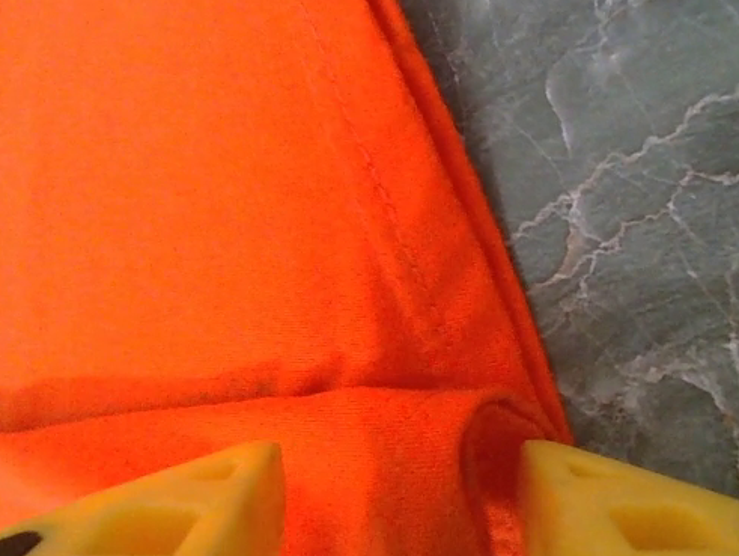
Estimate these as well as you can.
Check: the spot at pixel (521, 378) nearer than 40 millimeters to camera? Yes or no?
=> No.
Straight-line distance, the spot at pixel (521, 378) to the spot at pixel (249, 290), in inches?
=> 2.6 inches.
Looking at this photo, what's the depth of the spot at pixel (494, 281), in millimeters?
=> 101 millimeters.
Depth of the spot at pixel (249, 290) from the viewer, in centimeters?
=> 13.5 centimeters.
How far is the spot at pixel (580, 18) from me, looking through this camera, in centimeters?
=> 9.0 centimeters.
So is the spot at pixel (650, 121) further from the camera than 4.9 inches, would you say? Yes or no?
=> No.
